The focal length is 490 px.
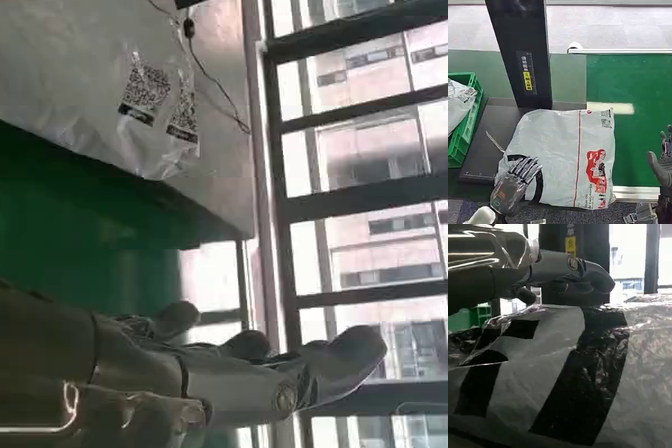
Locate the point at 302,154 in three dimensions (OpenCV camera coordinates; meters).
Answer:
(0.532, -0.470, 3.246)

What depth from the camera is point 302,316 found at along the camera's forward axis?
3036 mm

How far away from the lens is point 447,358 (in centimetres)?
268.4

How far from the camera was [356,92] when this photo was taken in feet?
10.541

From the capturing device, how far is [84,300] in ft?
1.619

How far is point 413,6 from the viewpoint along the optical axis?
2976 mm

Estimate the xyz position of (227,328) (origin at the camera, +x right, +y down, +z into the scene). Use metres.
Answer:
(0.006, 0.164, 0.769)

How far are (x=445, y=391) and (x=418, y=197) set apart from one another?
1101 mm

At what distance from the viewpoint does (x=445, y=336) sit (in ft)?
8.882

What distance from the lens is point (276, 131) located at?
3.324 metres

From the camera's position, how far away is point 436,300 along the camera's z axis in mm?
2750

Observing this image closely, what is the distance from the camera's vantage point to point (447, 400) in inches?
101.55

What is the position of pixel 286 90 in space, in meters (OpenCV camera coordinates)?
(0.442, -0.952, 3.426)
